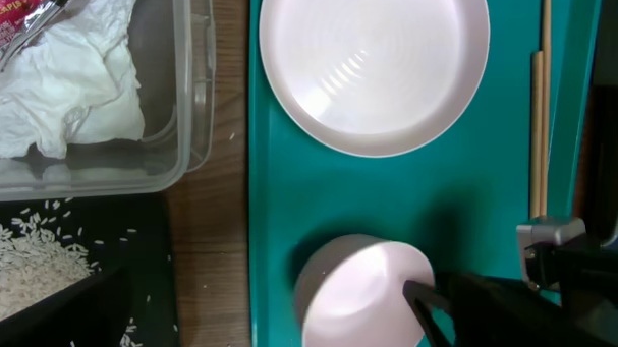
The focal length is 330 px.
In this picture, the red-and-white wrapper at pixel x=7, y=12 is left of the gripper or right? left
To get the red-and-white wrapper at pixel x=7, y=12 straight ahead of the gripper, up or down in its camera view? up
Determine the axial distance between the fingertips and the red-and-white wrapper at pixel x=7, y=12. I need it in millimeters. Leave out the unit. 156
